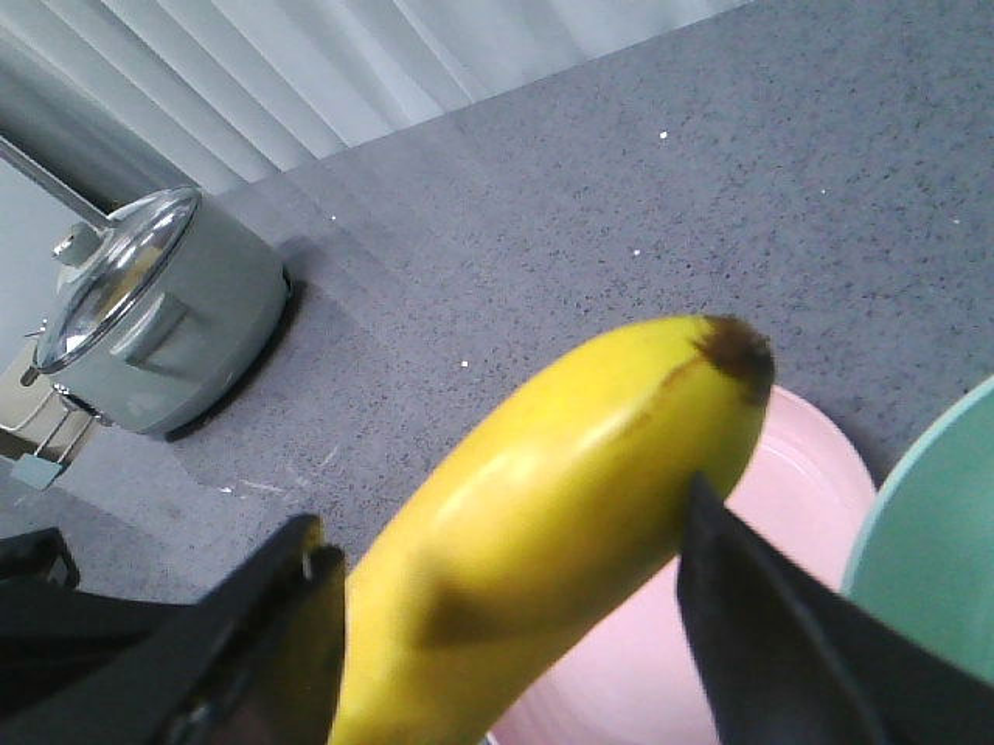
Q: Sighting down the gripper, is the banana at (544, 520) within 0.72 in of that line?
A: yes
